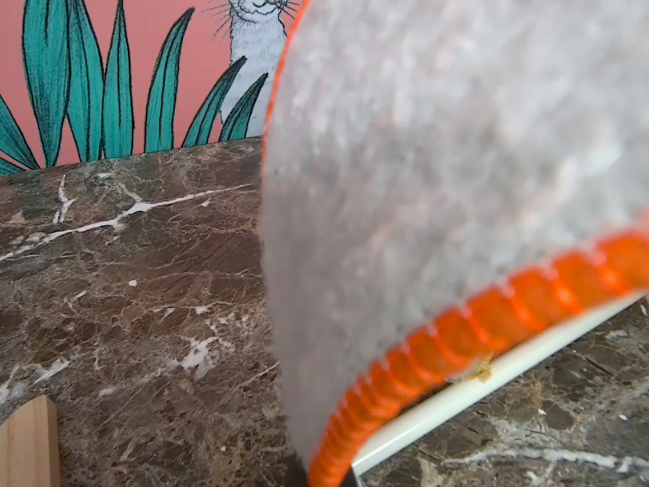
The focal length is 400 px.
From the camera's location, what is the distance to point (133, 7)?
1.198ft

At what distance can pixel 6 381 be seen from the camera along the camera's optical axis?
0.801ft

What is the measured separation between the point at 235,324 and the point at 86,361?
96 mm

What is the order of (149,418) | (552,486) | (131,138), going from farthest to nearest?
(131,138), (149,418), (552,486)

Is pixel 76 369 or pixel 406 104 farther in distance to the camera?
pixel 76 369

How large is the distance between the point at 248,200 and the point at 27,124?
245 mm

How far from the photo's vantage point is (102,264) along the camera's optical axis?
309 millimetres

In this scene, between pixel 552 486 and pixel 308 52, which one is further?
pixel 552 486

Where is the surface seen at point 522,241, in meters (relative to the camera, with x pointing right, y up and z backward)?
(0.023, 0.000, -0.046)

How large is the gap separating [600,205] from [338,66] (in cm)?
4.3

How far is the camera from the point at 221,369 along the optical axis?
251 mm

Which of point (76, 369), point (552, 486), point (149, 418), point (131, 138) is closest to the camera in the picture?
point (552, 486)

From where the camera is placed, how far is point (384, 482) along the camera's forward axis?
20.9cm

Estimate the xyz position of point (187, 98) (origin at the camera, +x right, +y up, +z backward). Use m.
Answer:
(-0.149, 0.147, -0.430)

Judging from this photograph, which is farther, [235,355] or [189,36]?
[189,36]

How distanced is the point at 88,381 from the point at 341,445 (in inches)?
9.32

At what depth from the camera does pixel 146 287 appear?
295 millimetres

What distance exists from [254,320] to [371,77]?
23.3 centimetres

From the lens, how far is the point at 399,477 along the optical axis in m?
0.210

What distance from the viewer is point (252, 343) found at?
26.4 centimetres

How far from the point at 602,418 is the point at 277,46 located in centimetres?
40.9

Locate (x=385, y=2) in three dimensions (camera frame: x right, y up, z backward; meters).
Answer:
(0.009, 0.034, -0.060)

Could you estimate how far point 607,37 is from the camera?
0.044 meters
